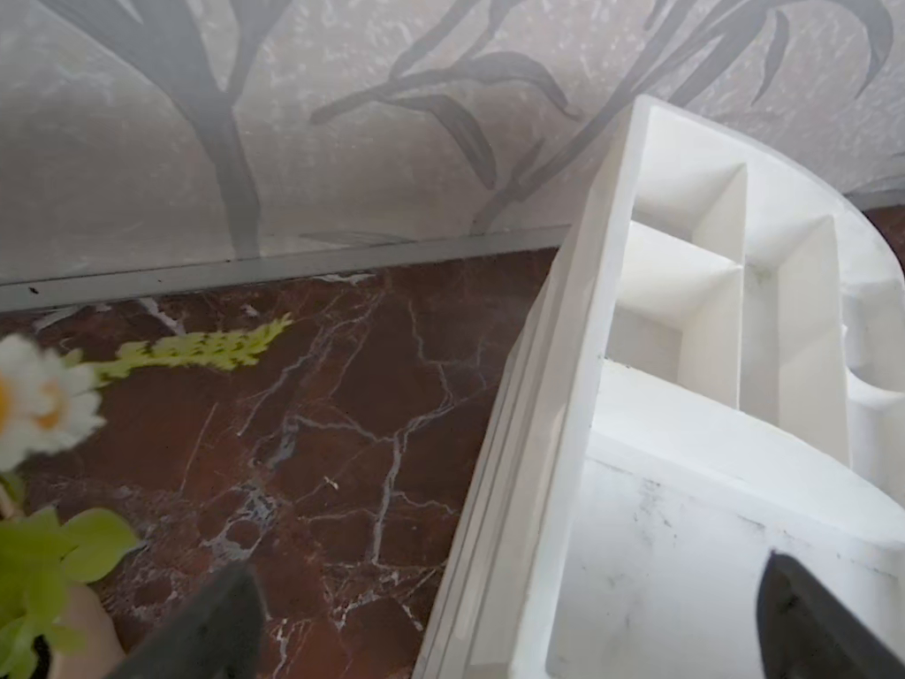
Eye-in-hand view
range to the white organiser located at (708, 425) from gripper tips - 14.4cm
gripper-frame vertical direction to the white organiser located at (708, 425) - down
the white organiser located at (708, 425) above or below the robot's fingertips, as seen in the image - above
